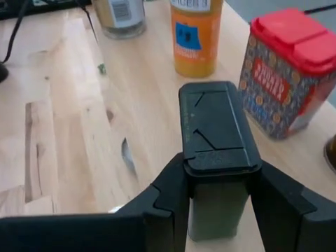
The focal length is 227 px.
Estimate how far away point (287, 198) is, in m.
0.068
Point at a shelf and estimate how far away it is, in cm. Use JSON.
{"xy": [65, 105], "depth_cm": 40.5}
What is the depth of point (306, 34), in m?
0.152
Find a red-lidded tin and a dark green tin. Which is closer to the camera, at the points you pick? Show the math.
Red-lidded tin: at (292, 70), depth ≈ 14.5 cm
Dark green tin: at (214, 151), depth ≈ 8.9 cm
Compare the depths: 8.9 < 14.5
Closer: dark green tin
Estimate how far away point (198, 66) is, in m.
0.227
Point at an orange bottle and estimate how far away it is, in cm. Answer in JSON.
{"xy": [197, 31], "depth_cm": 19.6}
